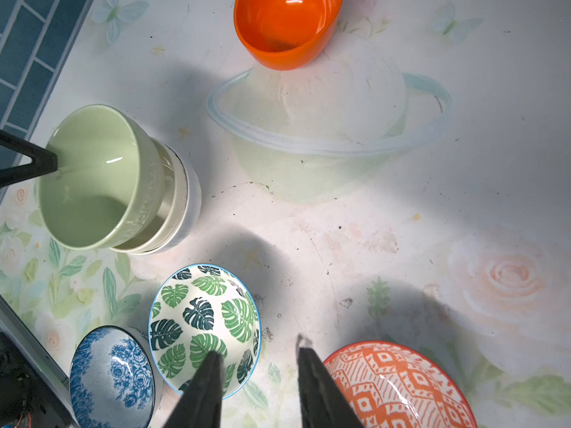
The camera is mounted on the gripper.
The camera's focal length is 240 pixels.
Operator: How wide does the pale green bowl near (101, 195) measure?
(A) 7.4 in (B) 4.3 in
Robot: B
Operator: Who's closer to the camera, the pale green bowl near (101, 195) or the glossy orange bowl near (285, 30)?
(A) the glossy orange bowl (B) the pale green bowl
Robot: B
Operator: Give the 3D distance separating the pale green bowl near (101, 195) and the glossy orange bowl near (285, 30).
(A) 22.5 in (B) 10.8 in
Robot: B
